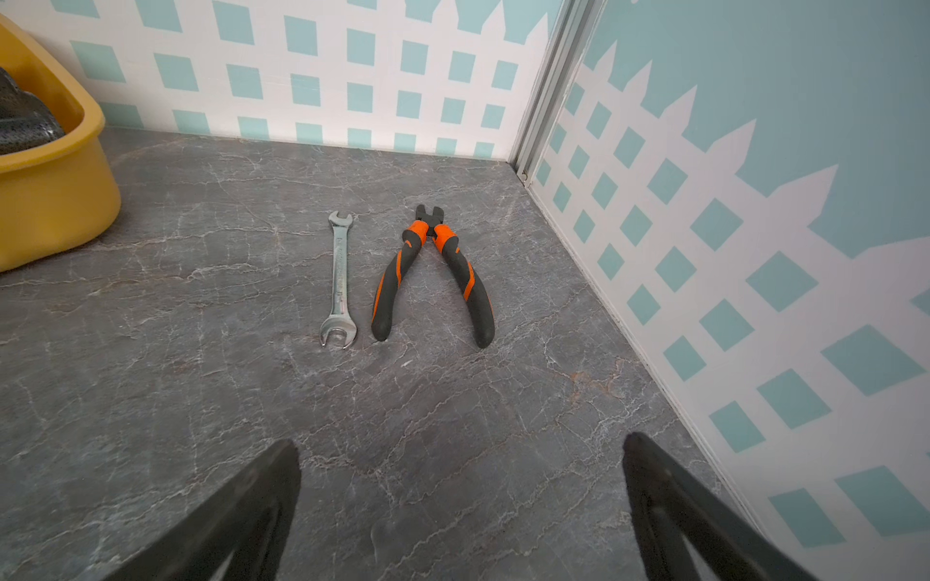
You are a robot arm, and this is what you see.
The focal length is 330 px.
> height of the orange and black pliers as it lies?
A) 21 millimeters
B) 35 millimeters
A
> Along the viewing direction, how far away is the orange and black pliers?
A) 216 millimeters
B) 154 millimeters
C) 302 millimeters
C
